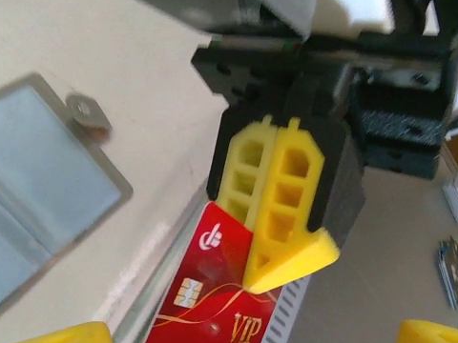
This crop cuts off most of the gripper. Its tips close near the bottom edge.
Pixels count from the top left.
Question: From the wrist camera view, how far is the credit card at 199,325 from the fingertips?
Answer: 33 mm in a straight line.

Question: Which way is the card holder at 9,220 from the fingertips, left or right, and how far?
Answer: It comes to 144 mm left.

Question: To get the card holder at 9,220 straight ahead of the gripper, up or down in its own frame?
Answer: It's down.

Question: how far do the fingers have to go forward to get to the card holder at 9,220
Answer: Around 123 mm forward.

